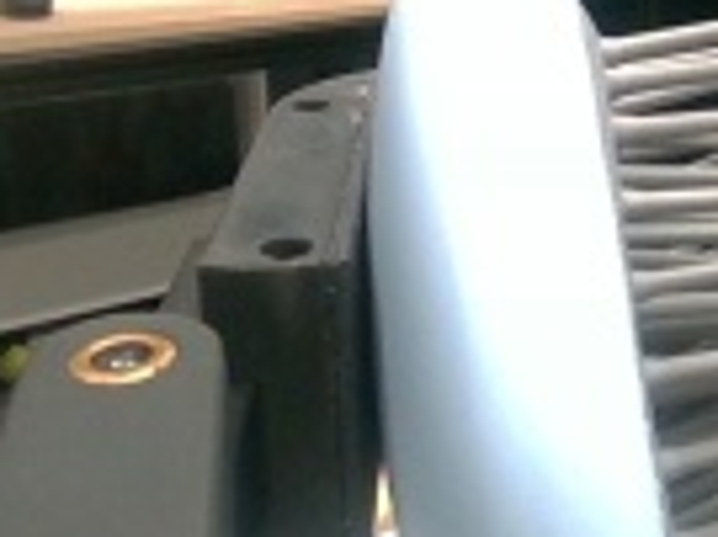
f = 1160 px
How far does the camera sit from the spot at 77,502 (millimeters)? 68 millimeters
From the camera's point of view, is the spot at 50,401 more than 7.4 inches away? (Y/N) N
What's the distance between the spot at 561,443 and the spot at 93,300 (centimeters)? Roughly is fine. 181 centimeters
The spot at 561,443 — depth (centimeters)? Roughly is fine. 7 centimeters
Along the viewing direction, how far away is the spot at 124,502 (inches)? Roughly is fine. 3 inches
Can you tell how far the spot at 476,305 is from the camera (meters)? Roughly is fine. 0.08 meters
